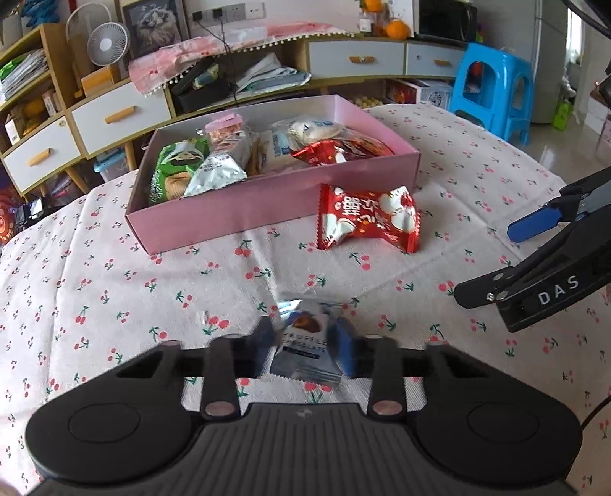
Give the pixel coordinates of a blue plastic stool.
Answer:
[492,89]

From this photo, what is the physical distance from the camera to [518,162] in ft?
0.915

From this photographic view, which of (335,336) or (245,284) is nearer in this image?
(335,336)

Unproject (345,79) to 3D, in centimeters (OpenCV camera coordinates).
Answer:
(17.5, -73.8, 99.3)

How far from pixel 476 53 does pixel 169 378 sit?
1467 millimetres

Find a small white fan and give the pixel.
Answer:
(107, 44)

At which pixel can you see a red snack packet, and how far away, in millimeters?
(368, 217), 193 millimeters

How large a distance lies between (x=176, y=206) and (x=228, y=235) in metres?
0.051

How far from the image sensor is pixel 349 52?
90.0 centimetres

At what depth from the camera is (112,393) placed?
5.6cm

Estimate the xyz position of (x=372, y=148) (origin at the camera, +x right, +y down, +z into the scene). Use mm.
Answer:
(62, -99, 237)

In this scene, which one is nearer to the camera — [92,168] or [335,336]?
[335,336]

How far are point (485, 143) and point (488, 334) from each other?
298 mm

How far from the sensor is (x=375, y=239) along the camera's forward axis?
0.698 feet

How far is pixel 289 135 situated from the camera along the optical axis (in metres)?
0.285

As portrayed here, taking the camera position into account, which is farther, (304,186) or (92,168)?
(92,168)

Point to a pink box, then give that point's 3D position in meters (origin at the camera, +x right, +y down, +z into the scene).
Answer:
[228, 213], at (-0.056, -0.035, 0.208)

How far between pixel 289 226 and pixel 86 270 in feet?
0.643

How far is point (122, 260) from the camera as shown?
0.214 metres

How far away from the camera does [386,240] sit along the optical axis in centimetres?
19.9

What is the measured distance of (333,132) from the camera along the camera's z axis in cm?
24.2
